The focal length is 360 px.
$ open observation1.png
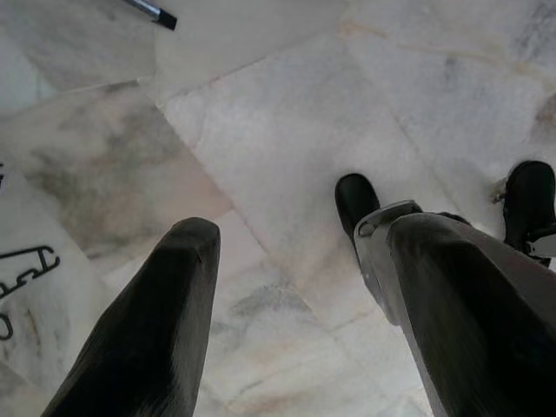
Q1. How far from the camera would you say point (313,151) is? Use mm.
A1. 618 millimeters

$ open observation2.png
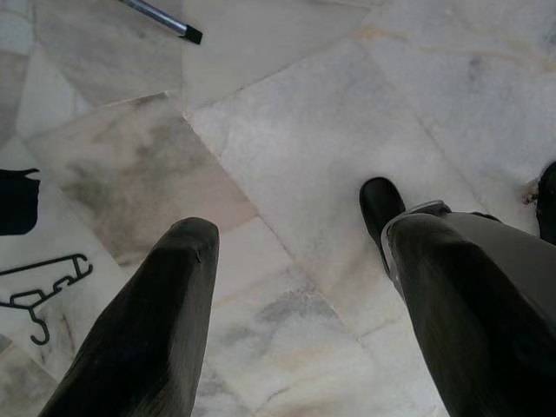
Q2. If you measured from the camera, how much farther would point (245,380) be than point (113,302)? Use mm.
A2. 638 millimeters

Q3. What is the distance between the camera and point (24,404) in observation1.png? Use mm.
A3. 773 millimeters

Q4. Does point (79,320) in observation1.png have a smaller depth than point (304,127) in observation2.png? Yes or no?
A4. no

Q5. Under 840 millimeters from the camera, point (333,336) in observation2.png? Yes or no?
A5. yes

